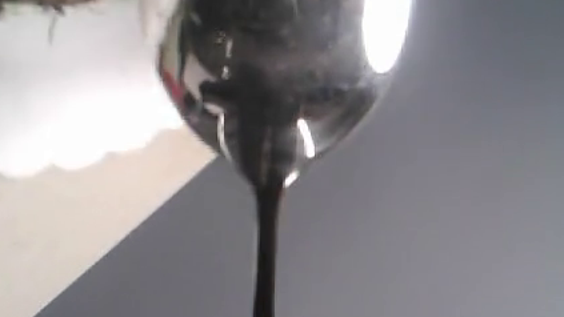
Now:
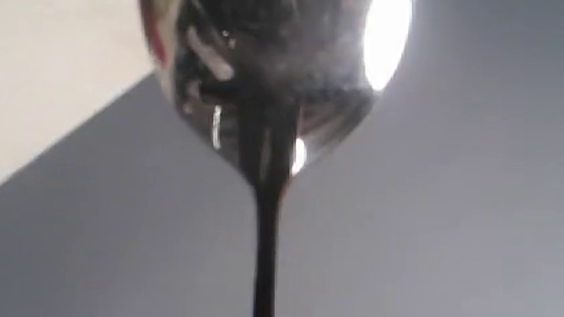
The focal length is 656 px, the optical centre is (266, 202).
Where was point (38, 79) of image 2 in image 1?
[103, 181]
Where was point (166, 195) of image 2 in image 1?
[227, 261]
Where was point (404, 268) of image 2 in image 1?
out of view
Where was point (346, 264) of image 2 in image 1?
out of view
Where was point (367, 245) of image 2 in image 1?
[436, 297]
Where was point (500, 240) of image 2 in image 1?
out of view
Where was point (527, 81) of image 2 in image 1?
out of view
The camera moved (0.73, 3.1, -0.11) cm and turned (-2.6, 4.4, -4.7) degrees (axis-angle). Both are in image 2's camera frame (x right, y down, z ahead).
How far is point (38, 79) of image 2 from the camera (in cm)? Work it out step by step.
Match in image 1: (103, 181)
Lens distortion: small
With the camera's turn undone = (103, 181) rotated by (2.6, -4.4, 4.7) degrees = (51, 135)
Parallax in y = 135 - 79 = 56 px
Pixels from centre = 135 - 202 = -67 px
Depth = (focal length * move down - pixels from centre * move ahead) / parallax = (656 * 3.1 - (-67) * (-0.11)) / 56 = (2033.6 - 7.37) / 56 = 2026.23 / 56 = 36.2 cm
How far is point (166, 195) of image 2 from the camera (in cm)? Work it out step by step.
Match in image 1: (227, 261)
Lens distortion: small
With the camera's turn undone = (227, 261) rotated by (2.6, -4.4, 4.7) degrees = (173, 226)
Parallax in y = 226 - 195 = 31 px
Pixels from centre = 226 - 202 = 24 px
Depth = (focal length * move down - pixels from centre * move ahead) / parallax = (656 * 3.1 - 24 * (-0.11)) / 31 = (2033.6 - (-2.64)) / 31 = 2036.24 / 31 = 65.7 cm
